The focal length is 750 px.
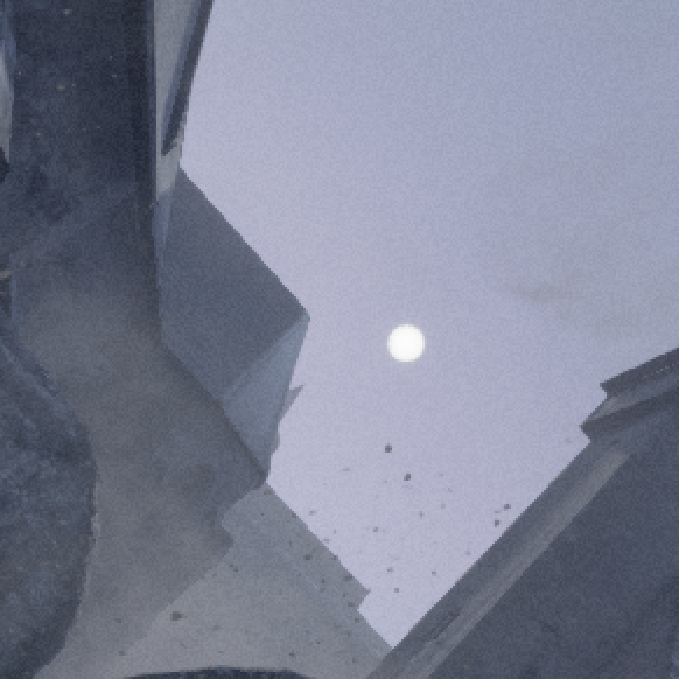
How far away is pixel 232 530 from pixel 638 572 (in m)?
26.3

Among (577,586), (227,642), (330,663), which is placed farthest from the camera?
(330,663)

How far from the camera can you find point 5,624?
740 centimetres

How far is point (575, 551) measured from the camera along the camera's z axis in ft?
46.0

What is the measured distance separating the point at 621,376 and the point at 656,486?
15.3 ft

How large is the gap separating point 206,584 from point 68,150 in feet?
88.4

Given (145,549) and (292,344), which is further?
(292,344)

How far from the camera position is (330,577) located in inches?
1964

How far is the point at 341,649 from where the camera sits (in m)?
36.0

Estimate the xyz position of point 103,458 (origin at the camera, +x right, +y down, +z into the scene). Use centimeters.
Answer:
(-590, 313, 1872)

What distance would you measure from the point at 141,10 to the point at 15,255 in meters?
4.13

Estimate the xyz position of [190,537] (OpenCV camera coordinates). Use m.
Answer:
(-4.01, 5.44, 19.59)

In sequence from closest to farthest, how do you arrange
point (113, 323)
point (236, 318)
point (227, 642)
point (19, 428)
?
point (19, 428) → point (113, 323) → point (236, 318) → point (227, 642)

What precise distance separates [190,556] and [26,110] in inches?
526

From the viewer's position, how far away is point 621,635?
1363cm

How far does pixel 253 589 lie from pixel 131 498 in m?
19.6

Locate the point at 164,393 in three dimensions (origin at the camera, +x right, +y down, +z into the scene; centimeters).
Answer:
(-447, 155, 1943)

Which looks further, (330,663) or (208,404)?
(330,663)

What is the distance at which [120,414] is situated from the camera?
19255mm

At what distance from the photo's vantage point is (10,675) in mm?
7279

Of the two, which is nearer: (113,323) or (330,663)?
(113,323)

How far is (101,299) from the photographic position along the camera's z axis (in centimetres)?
1512

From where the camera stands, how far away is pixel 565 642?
43.8 feet
